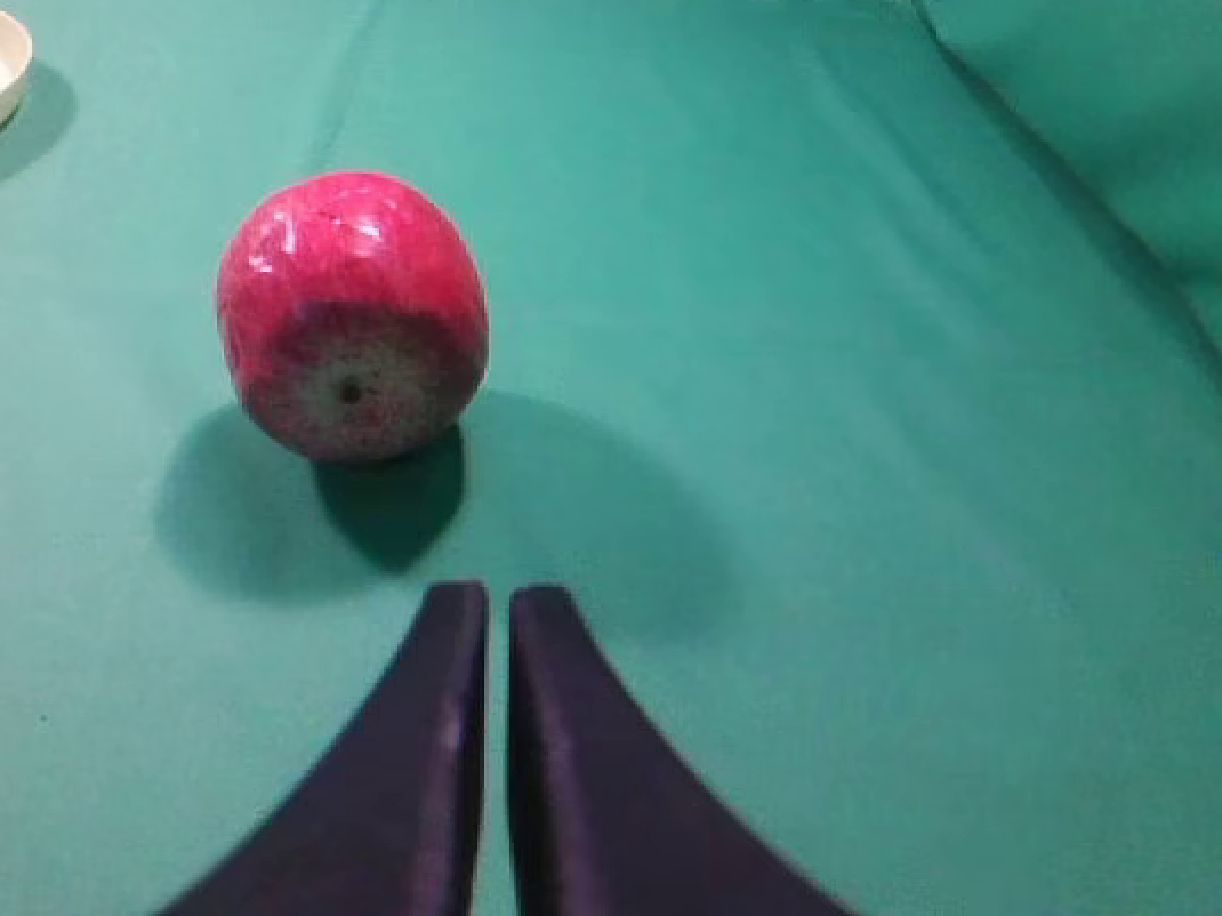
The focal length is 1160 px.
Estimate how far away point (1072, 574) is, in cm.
32.2
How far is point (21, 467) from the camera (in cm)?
34.0
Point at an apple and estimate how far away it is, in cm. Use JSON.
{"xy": [350, 300], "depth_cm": 29.7}
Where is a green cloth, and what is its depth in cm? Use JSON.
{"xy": [848, 414], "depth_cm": 37.2}
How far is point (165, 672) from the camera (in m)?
0.285
